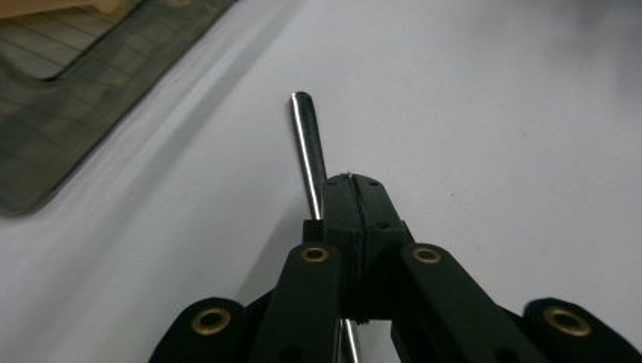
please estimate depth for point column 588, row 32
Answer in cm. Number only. 18.0
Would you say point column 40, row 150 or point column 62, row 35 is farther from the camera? point column 62, row 35
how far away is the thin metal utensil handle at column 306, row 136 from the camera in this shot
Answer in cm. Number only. 13.6
